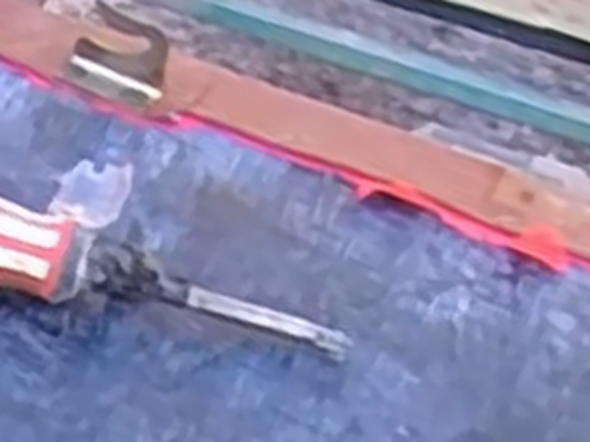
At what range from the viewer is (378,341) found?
0.449 meters

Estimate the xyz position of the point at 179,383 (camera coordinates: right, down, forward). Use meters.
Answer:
(-0.033, 0.047, 0.425)

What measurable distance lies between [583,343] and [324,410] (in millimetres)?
87

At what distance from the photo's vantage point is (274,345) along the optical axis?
0.438 m

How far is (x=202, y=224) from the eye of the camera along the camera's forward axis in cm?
47.7

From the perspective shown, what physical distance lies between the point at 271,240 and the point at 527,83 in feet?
2.363

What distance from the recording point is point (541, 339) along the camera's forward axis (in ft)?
1.502

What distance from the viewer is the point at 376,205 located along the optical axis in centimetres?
49.4

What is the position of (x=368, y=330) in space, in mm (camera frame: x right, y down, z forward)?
(22, 33, 452)

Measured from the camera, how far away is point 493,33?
46.09 inches

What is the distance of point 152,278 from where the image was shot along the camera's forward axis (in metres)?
0.434

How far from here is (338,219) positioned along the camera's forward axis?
48.8 centimetres

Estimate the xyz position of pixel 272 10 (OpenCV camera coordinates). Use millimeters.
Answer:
(-19, -170, 1223)

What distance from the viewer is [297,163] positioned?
50.6 cm
